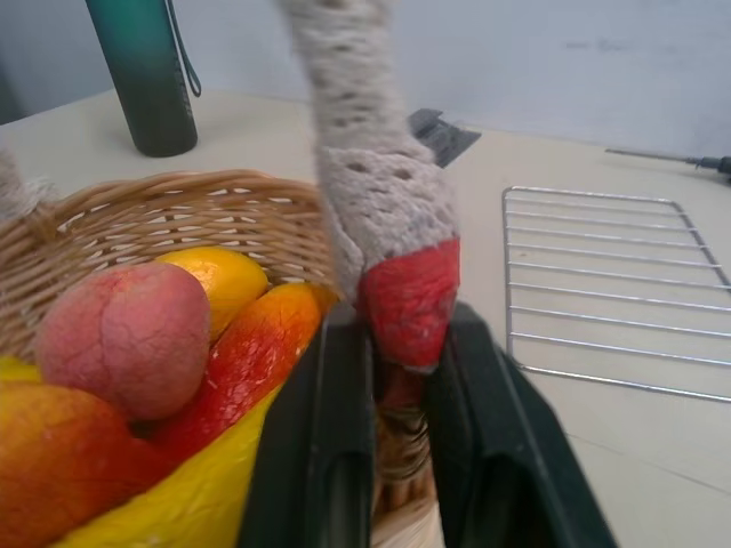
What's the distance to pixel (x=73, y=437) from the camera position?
12 centimetres.

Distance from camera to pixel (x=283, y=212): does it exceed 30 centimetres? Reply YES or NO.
NO.

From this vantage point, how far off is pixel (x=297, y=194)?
22 centimetres.

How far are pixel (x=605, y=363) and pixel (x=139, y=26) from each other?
51 centimetres.

